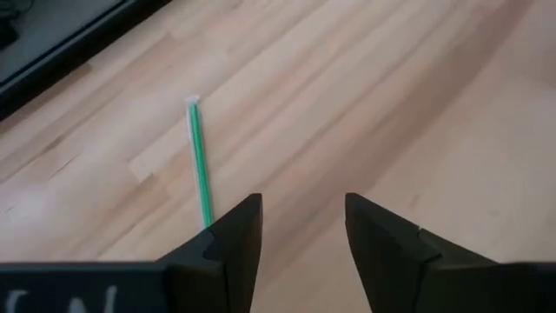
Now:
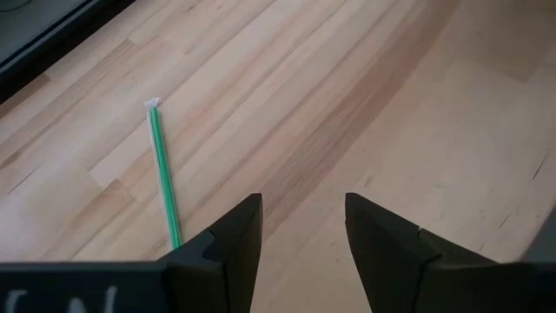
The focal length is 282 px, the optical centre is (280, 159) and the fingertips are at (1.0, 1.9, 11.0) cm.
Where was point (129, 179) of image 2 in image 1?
[166, 173]
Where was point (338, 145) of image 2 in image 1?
[386, 156]
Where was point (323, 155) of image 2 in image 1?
[370, 165]
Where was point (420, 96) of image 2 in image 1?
[475, 111]
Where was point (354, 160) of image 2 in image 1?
[401, 173]
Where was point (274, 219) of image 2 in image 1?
[317, 225]
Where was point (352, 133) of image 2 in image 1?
[400, 145]
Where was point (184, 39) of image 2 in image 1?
[227, 37]
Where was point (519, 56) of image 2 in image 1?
out of view
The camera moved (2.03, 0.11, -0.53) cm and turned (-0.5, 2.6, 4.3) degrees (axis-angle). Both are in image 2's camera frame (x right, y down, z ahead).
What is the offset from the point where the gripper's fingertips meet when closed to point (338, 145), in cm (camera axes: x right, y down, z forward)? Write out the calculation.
Match in image 1: (386, 156)
Lens distortion: small
Corrected for the turn = (386, 156) rotated by (0.5, -2.6, -4.3) degrees = (371, 146)
Shift in x = 371 − 338 = 33 px
Pixels from centre = 371 − 280 = 91 px
Depth = (focal length × move right − pixels from centre × move ahead) ÷ shift = (282 × 2.03 − 91 × (-0.53)) ÷ 33 = (572.46 − (-48.23)) ÷ 33 = 620.69 ÷ 33 = 18.8 cm
Right of the camera = (x − centre x) × depth ÷ focal length = (338 − 280) × 18.8 ÷ 282 = 3.9 cm
Down from the camera = (y − centre y) × depth ÷ focal length = (145 − 159) × 18.8 ÷ 282 = -0.9 cm
Offset = (right, down, depth) − fingertips = (3.9, -0.9, 18.8) − (1.0, 1.9, 11.0) = (2.9, -2.8, 7.8) cm
Between the fingers? no
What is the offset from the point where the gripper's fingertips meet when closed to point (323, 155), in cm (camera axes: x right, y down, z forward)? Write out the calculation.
Match in image 1: (370, 165)
Lens distortion: small
Corrected for the turn = (370, 165) rotated by (0.5, -2.6, -4.3) degrees = (356, 156)
Shift in x = 356 − 323 = 33 px
Pixels from centre = 356 − 280 = 76 px
Depth = (focal length × move right − pixels from centre × move ahead) ÷ shift = (282 × 2.03 − 76 × (-0.53)) ÷ 33 = (572.46 − (-40.28)) ÷ 33 = 612.74 ÷ 33 = 18.6 cm
Right of the camera = (x − centre x) × depth ÷ focal length = (323 − 280) × 18.6 ÷ 282 = 2.8 cm
Down from the camera = (y − centre y) × depth ÷ focal length = (155 − 159) × 18.6 ÷ 282 = -0.3 cm
Offset = (right, down, depth) − fingertips = (2.8, -0.3, 18.6) − (1.0, 1.9, 11.0) = (1.8, -2.2, 7.6) cm
Between the fingers? no
